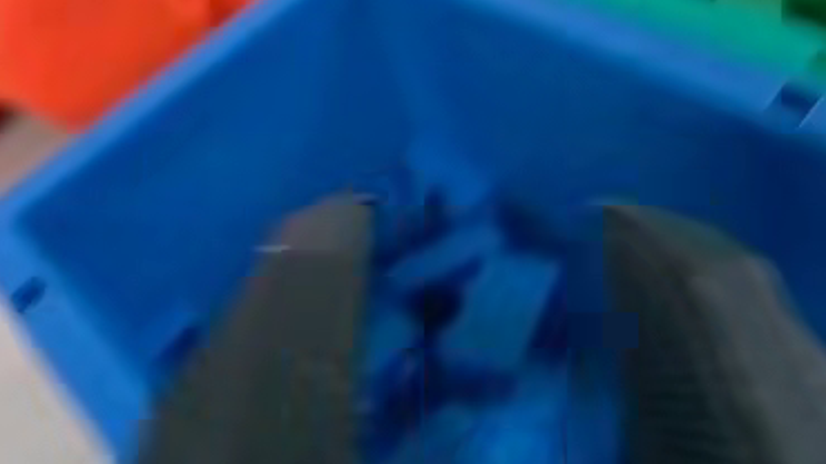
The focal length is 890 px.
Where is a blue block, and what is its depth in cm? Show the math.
Position in the image: (485, 342)
Edge pixels: (463, 303), (533, 332)
Apparent size = √((533 − 463)² + (332 − 303)²) = 76 px
Physical size ≈ 1.9 cm
Distance = focal length × physical size ÷ apparent size = 890 × 1.9 ÷ 76 = 22.2 cm
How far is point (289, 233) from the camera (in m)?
0.08
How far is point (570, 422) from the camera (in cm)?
18.9
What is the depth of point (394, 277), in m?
0.22
